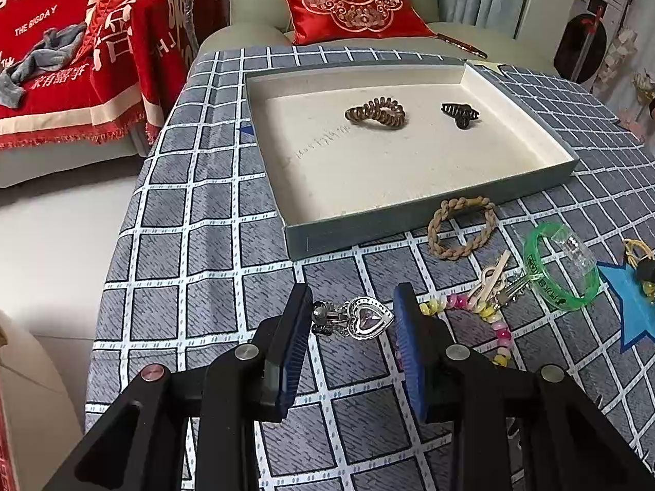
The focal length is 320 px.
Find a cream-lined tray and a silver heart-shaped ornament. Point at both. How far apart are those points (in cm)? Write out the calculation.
Cream-lined tray: pixel (350, 240), depth ≈ 20.0 cm
Silver heart-shaped ornament: pixel (362, 317), depth ≈ 12.6 cm
Gap across the image ≈ 2.6 cm
Depth gap = 20.0 - 12.6 = 7.4 cm
Straight-line distance = √(gap across the image² + depth gap²) = √(2.6² + 7.4²) = 7.8 cm
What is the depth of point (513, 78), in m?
0.466
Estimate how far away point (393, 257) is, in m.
0.207
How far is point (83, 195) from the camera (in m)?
0.863
